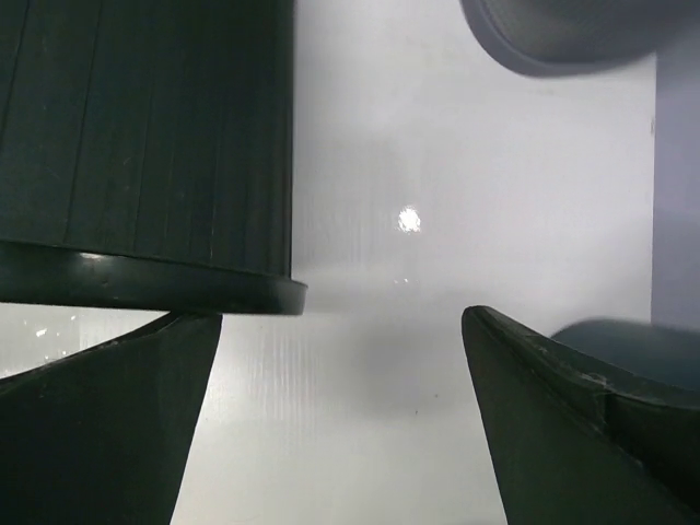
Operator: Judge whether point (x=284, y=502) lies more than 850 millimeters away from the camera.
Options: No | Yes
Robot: No
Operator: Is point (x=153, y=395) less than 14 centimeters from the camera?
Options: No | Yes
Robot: Yes
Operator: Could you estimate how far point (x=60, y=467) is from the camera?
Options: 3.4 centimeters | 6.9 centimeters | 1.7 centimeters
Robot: 6.9 centimeters
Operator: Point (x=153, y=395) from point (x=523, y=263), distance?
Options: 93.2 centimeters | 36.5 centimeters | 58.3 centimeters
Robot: 36.5 centimeters
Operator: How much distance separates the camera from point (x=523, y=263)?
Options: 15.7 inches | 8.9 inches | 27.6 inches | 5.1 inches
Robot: 15.7 inches
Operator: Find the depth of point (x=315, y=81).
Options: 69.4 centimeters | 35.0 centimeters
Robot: 35.0 centimeters
